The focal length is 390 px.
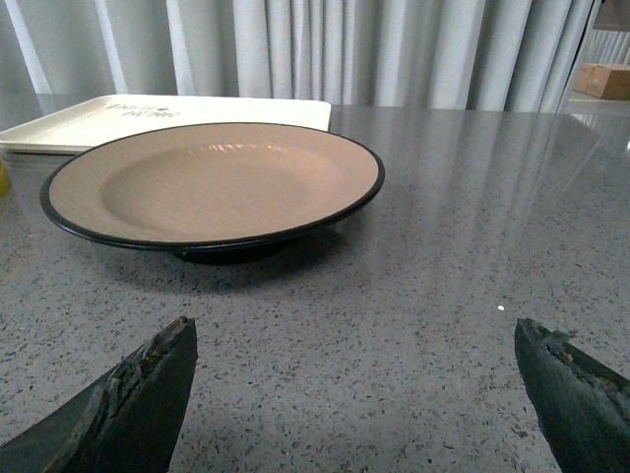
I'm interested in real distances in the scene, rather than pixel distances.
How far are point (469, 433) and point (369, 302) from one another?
8.8cm

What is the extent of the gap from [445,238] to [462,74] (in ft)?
1.604

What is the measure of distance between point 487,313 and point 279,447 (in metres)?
0.136

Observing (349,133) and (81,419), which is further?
(349,133)

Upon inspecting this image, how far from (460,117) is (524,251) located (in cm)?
43.0

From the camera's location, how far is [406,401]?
16.8 centimetres

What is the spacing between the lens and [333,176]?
0.295 metres

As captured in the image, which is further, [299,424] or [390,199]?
[390,199]

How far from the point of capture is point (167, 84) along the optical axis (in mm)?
735

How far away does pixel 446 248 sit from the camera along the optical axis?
0.280 metres

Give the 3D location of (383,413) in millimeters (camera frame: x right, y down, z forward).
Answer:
(28, 72, 163)

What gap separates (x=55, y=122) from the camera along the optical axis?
1.764 ft

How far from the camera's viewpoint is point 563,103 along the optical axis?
67.6 cm

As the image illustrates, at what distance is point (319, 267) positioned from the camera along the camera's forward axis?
10.07 inches

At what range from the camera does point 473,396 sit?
0.171m

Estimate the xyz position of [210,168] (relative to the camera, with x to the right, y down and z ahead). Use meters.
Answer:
(-0.092, -0.064, 0.341)

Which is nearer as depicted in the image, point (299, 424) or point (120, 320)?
point (299, 424)

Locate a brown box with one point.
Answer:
[605, 79]
